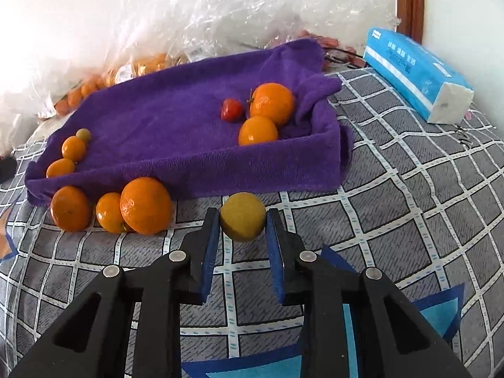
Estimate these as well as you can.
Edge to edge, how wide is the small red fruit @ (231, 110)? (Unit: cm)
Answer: 2.2 centimeters.
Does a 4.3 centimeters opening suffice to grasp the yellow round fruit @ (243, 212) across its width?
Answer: Yes.
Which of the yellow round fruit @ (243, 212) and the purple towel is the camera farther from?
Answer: The purple towel.
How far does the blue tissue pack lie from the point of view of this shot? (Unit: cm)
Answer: 17.6 centimeters.
